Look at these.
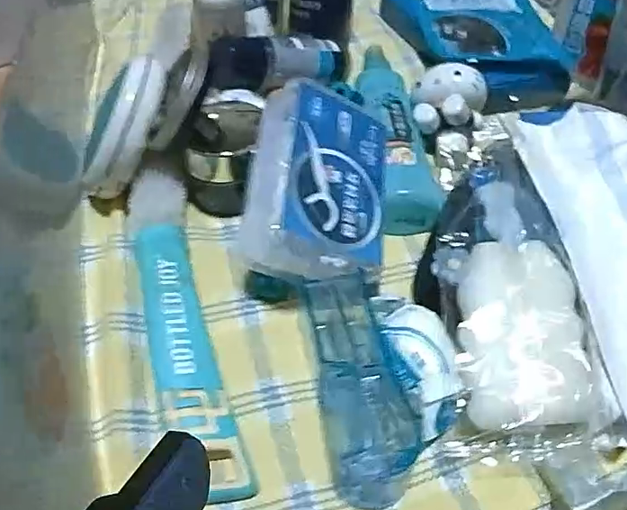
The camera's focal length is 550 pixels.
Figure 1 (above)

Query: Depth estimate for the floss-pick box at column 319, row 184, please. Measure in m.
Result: around 0.230 m
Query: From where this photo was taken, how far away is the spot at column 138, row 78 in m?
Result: around 0.250 m
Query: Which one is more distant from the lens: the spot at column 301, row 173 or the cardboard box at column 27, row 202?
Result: the spot at column 301, row 173
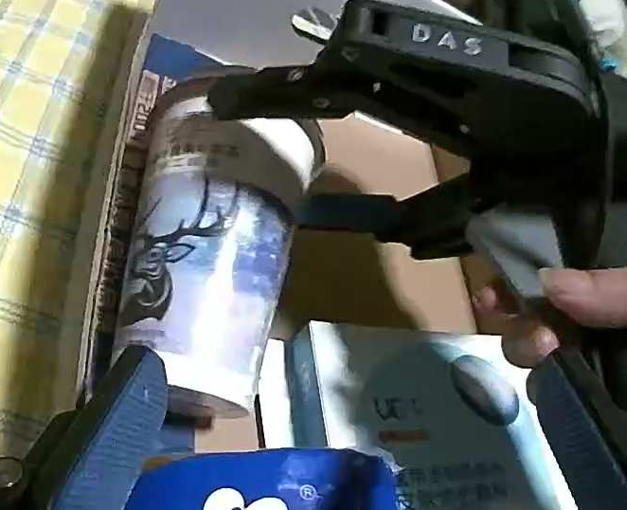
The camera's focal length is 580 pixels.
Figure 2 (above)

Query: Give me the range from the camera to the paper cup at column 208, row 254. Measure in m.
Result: around 0.187 m
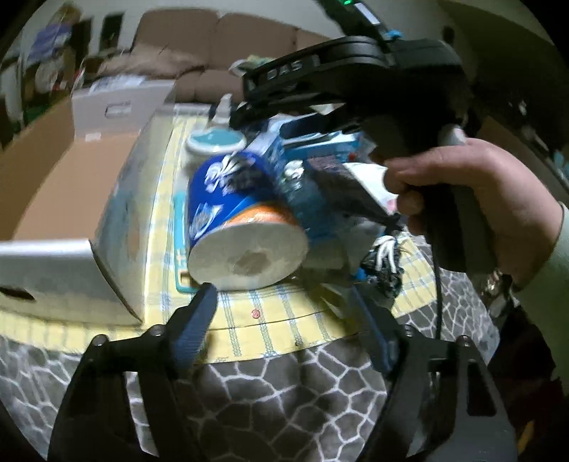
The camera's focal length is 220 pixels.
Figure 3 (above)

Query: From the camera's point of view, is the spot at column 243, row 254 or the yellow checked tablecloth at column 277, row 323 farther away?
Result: the yellow checked tablecloth at column 277, row 323
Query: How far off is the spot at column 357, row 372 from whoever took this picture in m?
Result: around 0.169 m
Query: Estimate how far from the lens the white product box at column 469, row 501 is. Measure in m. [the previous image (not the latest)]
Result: around 0.233 m
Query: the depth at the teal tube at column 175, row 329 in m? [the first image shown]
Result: around 0.221 m
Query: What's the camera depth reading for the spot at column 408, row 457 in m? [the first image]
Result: around 0.167 m
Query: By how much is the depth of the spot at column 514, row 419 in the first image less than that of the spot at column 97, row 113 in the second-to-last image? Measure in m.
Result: 0.104 m
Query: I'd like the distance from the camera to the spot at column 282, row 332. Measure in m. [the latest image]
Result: around 0.183 m
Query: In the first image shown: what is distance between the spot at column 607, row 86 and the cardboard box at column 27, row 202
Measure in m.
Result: around 0.340 m
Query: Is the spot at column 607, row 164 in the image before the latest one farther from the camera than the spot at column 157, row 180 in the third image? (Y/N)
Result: N
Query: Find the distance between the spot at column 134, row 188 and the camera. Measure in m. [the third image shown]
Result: around 0.148 m
